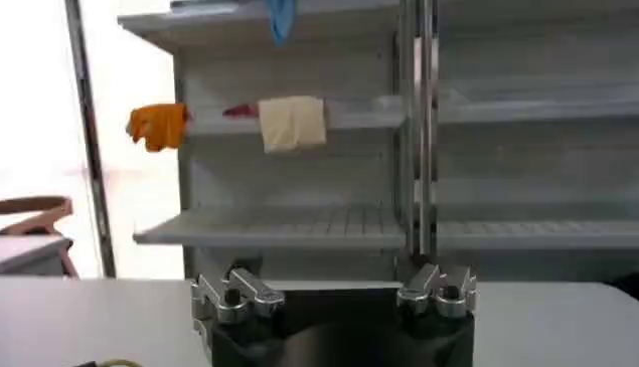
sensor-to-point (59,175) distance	6.2 feet
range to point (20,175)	6.3 feet
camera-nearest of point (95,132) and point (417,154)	point (417,154)
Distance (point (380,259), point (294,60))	2.9 feet
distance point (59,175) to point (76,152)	0.6 feet
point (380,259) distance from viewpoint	4.5 feet
